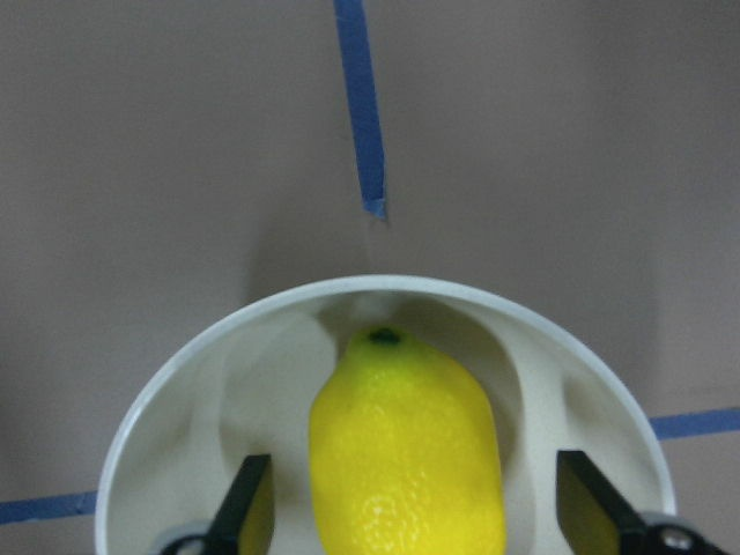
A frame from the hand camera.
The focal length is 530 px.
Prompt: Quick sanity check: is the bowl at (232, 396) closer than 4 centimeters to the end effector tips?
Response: no

